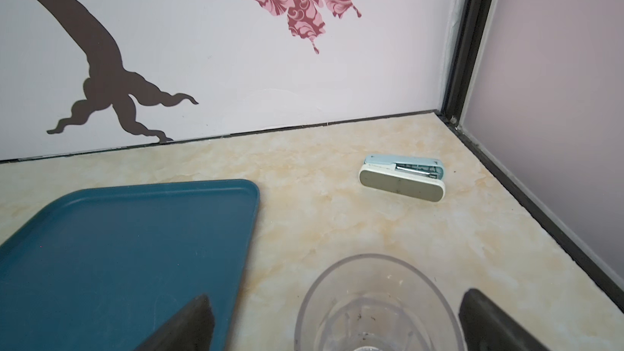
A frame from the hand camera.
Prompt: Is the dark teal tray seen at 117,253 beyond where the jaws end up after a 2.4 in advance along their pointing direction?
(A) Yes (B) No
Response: A

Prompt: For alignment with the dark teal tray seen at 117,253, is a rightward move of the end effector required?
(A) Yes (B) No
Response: B

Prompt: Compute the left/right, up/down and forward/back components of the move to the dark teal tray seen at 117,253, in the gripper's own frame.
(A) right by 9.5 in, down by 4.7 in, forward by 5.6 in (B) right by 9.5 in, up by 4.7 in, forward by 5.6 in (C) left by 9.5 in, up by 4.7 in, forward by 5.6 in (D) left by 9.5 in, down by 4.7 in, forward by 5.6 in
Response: D

